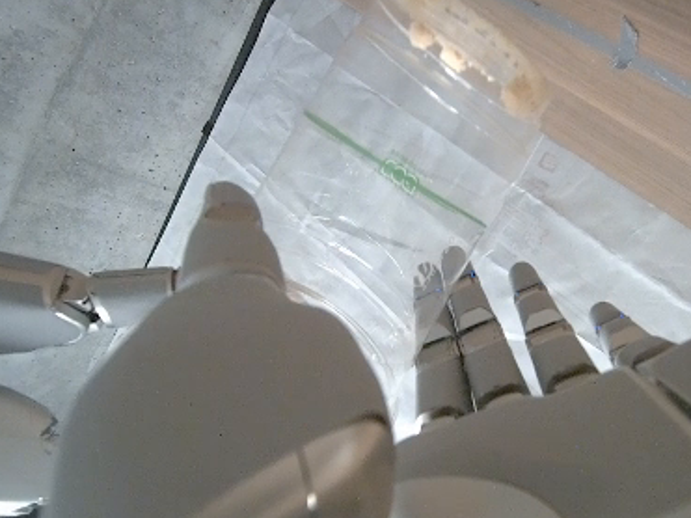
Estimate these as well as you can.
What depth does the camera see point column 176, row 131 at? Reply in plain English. The camera is separated from point column 176, row 131 by 0.996 m.
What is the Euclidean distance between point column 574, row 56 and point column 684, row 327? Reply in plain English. Measured in 3D, the distance from point column 574, row 56 to point column 684, row 327 is 0.319 m.
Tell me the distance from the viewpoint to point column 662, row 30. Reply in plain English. Point column 662, row 30 sits 0.215 m from the camera.
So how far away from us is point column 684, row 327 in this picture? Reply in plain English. From the lens, point column 684, row 327 is about 0.410 m away.
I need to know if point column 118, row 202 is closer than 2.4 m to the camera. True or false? True.
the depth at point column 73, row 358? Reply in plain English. The z-distance from the camera to point column 73, row 358 is 1.196 m.
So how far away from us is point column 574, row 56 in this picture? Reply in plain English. From the viewpoint of this photo, point column 574, row 56 is 0.315 m away.
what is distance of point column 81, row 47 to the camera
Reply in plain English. The estimated depth of point column 81, row 47 from the camera is 0.826 m.
